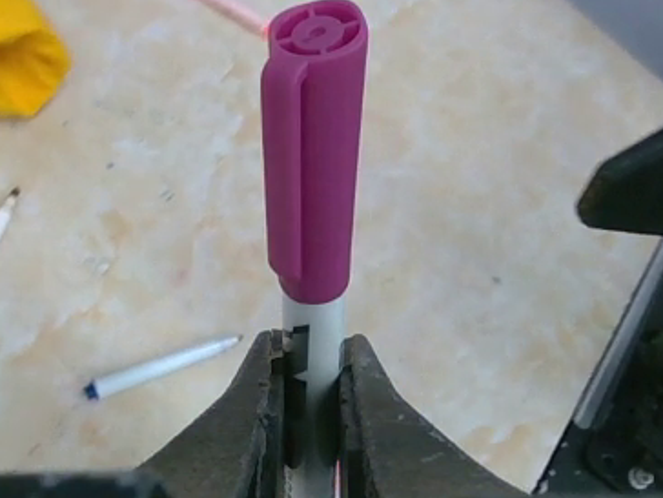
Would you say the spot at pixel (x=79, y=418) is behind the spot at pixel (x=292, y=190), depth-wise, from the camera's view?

yes

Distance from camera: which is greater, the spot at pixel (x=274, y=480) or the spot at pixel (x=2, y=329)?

The spot at pixel (x=2, y=329) is farther.

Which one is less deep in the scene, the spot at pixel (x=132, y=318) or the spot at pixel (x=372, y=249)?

The spot at pixel (x=132, y=318) is nearer the lens.

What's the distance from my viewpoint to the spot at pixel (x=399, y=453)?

Looks like 3.4 inches.

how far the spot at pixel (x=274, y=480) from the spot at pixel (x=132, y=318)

Roughly 11.2 inches in a straight line.

